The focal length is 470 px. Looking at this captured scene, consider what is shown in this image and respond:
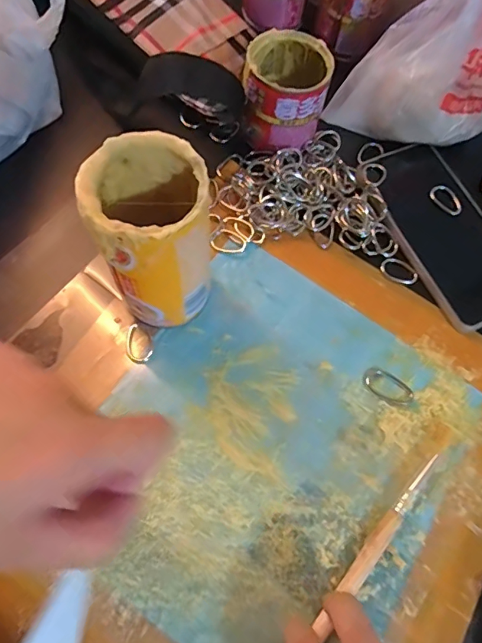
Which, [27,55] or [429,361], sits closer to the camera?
[429,361]

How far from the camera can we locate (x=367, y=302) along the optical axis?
1.175 feet

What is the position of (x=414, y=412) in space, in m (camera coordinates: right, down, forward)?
(0.121, 0.063, 0.325)

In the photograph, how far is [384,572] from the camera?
286 mm

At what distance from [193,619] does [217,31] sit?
466 millimetres

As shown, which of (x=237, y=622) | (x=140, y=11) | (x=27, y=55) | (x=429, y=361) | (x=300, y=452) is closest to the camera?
(x=237, y=622)

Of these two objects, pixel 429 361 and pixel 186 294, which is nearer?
pixel 186 294

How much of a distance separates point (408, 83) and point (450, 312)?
0.587 ft

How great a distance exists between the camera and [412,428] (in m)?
0.320

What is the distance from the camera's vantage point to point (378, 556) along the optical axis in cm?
28.3

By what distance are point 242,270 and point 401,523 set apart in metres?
0.205

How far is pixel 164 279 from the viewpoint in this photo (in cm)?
27.3

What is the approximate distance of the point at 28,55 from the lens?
38.0 cm

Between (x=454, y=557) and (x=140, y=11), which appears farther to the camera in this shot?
(x=140, y=11)

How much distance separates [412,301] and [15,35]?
0.368 meters

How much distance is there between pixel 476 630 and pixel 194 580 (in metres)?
0.172

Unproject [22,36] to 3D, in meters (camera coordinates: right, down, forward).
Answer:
(-0.172, -0.224, 0.367)

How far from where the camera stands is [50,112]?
0.397 m

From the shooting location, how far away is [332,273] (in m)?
0.367

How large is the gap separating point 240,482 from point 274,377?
0.074 metres

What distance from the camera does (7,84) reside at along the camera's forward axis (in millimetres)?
361

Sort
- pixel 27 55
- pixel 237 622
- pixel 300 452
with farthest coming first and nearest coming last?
pixel 27 55 > pixel 300 452 > pixel 237 622

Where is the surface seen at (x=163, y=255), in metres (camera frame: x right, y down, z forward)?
(-0.041, -0.035, 0.243)
